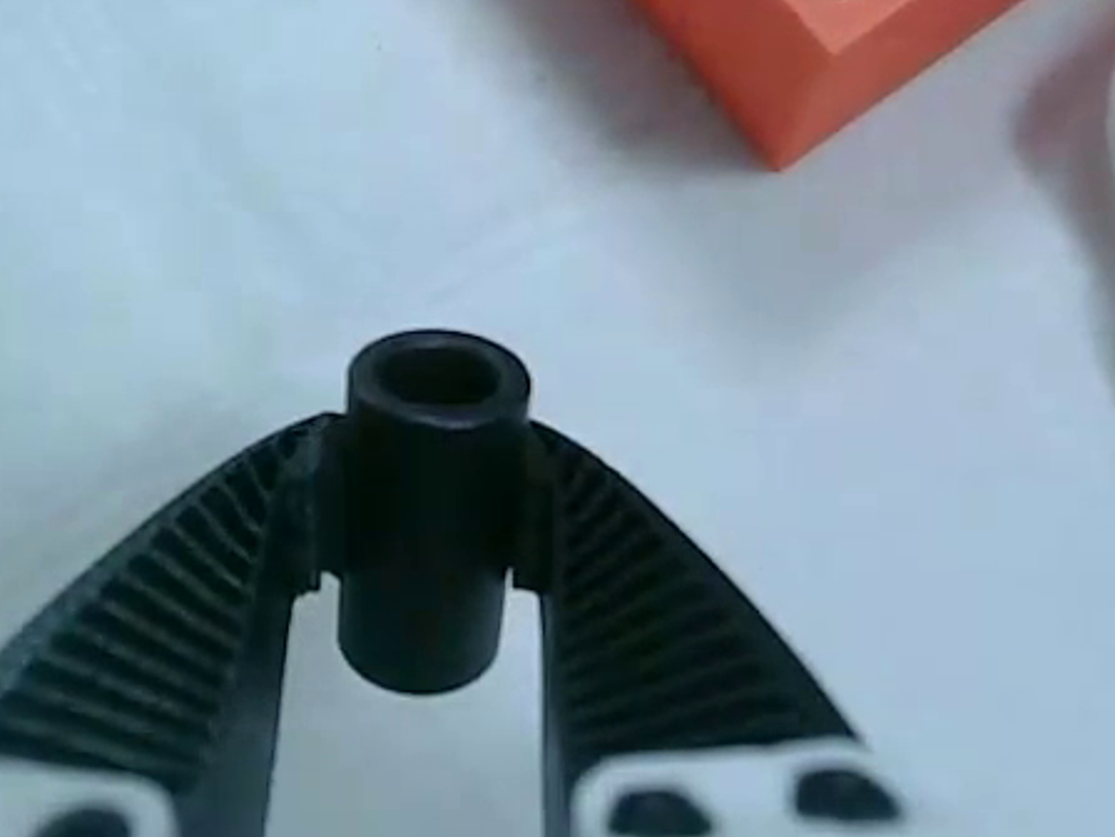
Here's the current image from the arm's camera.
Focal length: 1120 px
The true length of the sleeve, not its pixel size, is 0.043 metres.
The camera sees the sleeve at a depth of 0.123 metres.
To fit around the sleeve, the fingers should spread 0.021 metres.
